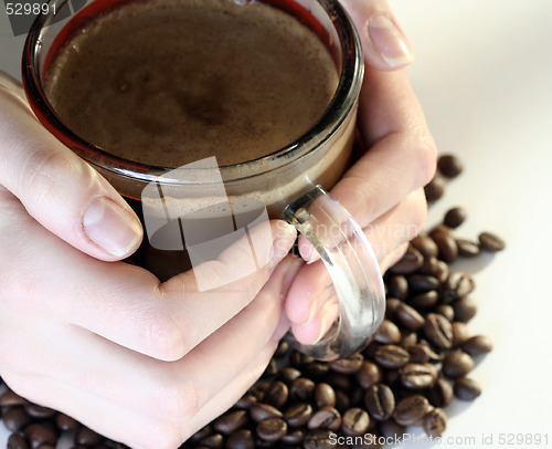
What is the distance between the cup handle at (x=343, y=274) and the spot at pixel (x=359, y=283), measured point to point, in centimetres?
approx 0.5 centimetres

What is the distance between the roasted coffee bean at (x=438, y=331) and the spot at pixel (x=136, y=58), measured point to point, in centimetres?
approx 12.9 centimetres

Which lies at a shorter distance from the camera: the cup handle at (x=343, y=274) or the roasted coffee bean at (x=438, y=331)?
the cup handle

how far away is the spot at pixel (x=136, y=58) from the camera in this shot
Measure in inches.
Roughly 12.0 inches.

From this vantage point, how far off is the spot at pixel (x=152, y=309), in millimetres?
Close to 277 millimetres.

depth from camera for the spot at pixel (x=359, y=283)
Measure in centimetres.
Close to 28.2 centimetres.

